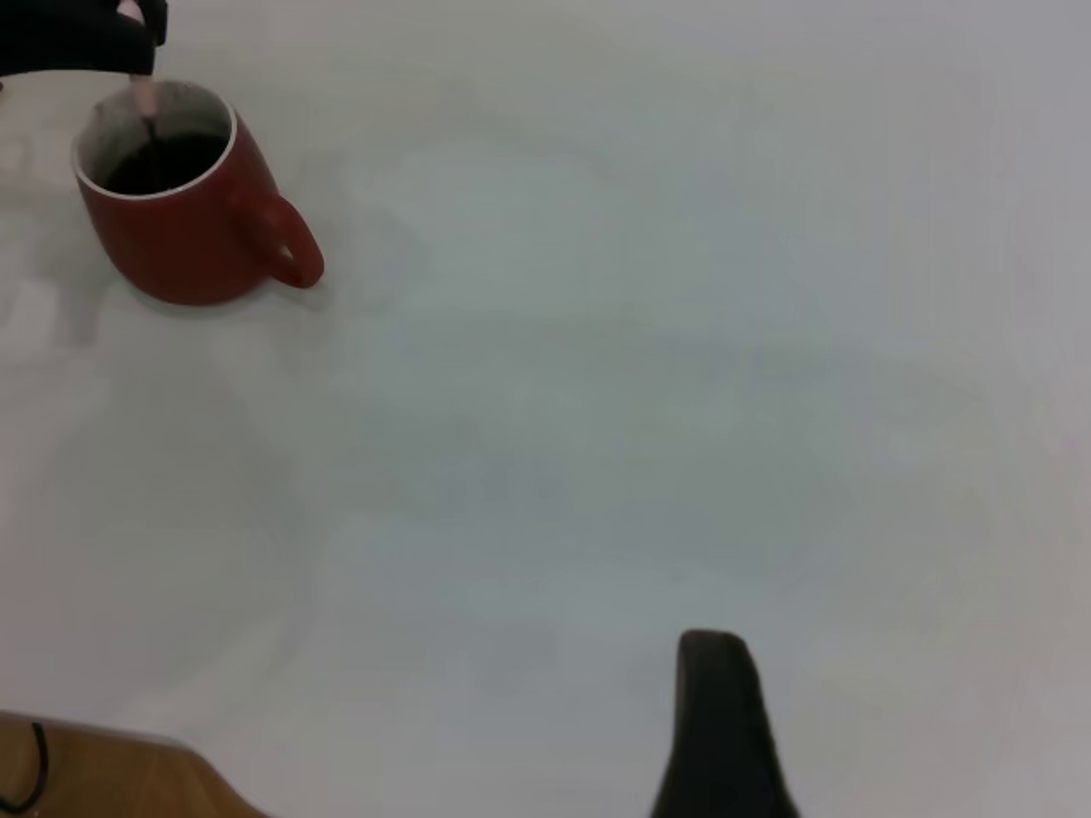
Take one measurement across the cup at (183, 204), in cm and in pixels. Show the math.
Real size ≈ 9.6 cm
Edge pixels: (105, 252), (261, 157)
Apparent size = √((261 − 105)² + (252 − 157)²) = 183 px
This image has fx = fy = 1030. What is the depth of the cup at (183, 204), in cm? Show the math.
Distance from the camera = focal length × real size / apparent size = 1030 × 9.6 / 183 = 54.0 cm
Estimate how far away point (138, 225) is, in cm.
52.0
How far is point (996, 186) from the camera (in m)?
0.623
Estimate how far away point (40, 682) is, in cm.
47.8
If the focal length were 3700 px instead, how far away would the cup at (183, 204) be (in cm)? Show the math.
Distance from the camera = focal length × real size / apparent size = 3700 × 9.6 / 183 = 194.1 cm
